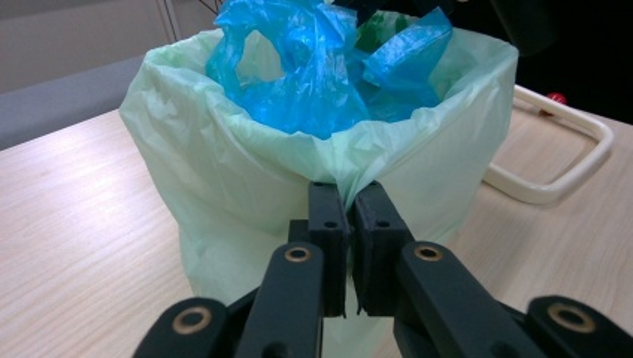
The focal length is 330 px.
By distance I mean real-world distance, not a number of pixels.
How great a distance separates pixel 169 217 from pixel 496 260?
0.268m

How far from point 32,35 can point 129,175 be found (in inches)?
53.24

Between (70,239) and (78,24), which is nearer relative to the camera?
(70,239)

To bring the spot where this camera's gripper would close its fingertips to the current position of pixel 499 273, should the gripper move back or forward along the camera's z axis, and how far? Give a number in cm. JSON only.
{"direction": "forward", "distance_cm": 12.0}

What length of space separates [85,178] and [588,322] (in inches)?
15.27

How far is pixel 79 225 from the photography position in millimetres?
276

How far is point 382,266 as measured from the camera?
0.079 meters

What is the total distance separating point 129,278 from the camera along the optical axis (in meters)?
0.238

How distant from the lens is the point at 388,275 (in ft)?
0.260

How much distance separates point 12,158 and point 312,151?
41.9 centimetres

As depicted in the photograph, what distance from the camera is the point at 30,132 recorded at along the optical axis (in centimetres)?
161.5

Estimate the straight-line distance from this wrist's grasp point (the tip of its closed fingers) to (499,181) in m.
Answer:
0.239

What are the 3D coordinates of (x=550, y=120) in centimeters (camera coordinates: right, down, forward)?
(27.9, -7.1, 38.5)

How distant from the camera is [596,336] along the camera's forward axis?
49 mm

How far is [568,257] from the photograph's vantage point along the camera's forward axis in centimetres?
24.3

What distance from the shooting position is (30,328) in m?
0.211

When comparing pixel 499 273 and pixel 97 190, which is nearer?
pixel 499 273

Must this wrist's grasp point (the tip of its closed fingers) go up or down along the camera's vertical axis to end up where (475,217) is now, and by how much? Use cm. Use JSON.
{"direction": "down", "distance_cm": 2.5}

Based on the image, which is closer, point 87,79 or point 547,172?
point 547,172

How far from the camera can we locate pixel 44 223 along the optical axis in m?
0.280

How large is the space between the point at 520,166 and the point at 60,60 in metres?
1.641

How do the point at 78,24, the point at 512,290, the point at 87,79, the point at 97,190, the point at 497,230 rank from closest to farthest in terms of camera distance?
1. the point at 512,290
2. the point at 497,230
3. the point at 97,190
4. the point at 78,24
5. the point at 87,79

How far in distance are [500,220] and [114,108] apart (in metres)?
2.034

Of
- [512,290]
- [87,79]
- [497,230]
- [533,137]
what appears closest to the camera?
[512,290]

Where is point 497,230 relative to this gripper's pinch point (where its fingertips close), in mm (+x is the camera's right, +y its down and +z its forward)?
(138, 34, 150)

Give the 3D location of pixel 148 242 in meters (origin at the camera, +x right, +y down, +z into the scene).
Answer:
(-0.137, 0.051, 0.262)

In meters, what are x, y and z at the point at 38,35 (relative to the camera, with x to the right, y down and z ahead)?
(-1.052, -0.545, 1.216)
